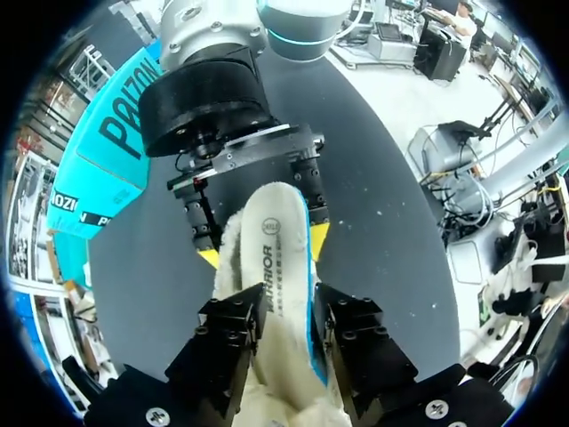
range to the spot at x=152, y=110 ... 6.0 cm
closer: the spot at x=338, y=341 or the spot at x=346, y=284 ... the spot at x=338, y=341
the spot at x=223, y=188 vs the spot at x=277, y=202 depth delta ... 8.3 cm
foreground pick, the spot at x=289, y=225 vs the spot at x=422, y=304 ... the spot at x=289, y=225
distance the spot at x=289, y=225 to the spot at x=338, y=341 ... 7.6 cm
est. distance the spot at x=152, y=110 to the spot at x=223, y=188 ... 15.3 cm
